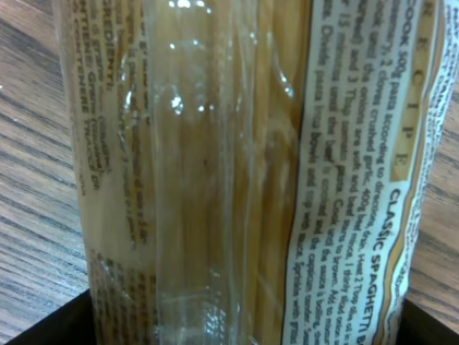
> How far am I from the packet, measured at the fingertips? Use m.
0.060
